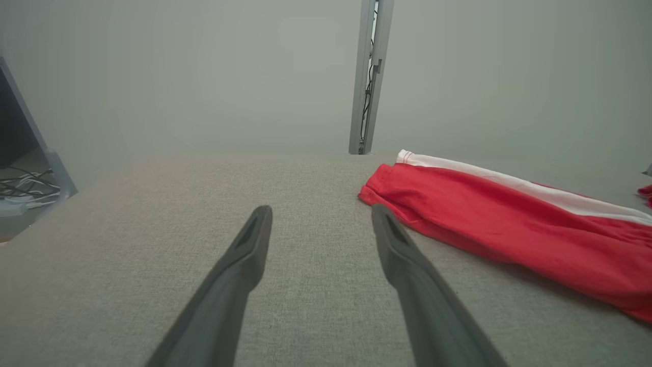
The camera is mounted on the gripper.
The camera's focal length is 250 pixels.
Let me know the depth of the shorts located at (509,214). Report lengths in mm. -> About 262 mm from the camera.
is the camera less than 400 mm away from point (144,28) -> No
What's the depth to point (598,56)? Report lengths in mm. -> About 600 mm from the camera.
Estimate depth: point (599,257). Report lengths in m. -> It's about 0.200 m away.
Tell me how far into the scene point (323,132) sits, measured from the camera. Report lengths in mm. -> It's roughly 719 mm from the lens.
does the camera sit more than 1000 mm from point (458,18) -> No
